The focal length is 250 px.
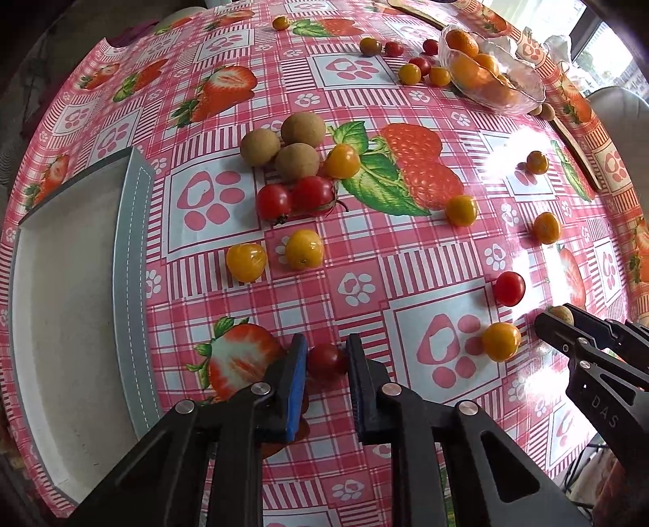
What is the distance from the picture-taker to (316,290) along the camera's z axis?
0.438ft

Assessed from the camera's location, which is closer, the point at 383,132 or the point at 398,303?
the point at 398,303

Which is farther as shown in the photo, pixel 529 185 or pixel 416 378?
pixel 529 185

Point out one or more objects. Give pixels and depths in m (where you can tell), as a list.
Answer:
- red cherry tomato (325, 359): 0.113 m
- empty tray (61, 284)

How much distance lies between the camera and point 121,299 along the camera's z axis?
0.330 feet

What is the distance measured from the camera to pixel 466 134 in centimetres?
15.8

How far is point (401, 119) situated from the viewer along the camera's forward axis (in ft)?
0.520

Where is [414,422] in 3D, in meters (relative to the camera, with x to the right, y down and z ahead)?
(0.025, 0.042, 0.061)

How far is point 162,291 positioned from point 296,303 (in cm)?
8.6

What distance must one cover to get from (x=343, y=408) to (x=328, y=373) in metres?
0.027

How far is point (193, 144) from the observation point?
0.493ft

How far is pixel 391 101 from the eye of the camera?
16.3 cm

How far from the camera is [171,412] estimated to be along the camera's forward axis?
6.1 cm

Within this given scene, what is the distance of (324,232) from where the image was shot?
139 mm

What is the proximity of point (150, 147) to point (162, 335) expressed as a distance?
0.510ft

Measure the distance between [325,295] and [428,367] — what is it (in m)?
0.071

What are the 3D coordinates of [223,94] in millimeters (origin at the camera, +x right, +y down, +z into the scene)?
(-91, -160, 161)
